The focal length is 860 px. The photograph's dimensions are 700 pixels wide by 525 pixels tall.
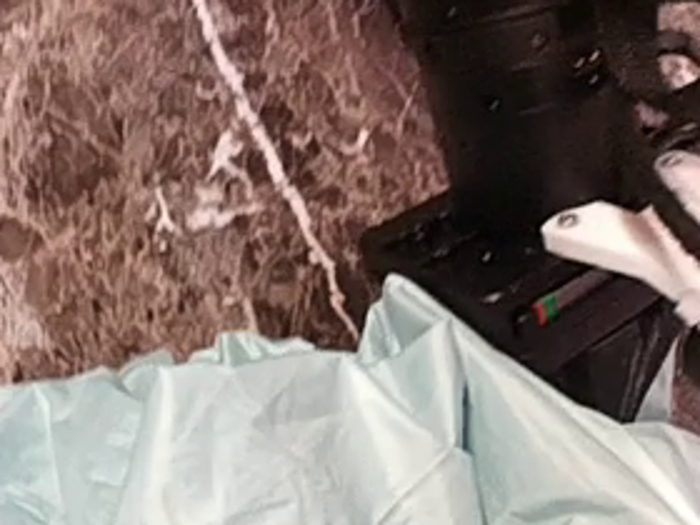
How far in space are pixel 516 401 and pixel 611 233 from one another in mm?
49

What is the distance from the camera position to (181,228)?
28.5 cm

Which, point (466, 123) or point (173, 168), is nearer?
point (466, 123)

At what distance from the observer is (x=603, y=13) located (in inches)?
7.33

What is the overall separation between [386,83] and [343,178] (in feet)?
0.179

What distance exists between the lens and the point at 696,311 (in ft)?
0.593

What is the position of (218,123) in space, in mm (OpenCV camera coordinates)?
(-48, -51, 310)

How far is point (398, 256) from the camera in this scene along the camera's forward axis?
0.755 ft

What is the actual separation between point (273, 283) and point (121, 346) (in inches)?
2.24

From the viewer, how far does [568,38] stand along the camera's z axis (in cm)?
19.2

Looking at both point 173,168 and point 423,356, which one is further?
point 173,168

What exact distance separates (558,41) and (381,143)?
5.70 inches

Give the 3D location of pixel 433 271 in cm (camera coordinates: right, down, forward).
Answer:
(2.1, 0.2, 21.7)

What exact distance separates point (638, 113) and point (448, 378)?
7.9 cm

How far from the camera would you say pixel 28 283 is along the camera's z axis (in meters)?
0.258

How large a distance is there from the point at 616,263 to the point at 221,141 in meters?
0.159

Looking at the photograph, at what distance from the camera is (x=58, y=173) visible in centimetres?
27.9

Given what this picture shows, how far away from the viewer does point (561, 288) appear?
0.673 feet

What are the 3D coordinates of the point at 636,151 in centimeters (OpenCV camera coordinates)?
(6.8, -2.7, 19.6)

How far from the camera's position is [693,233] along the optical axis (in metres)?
0.176
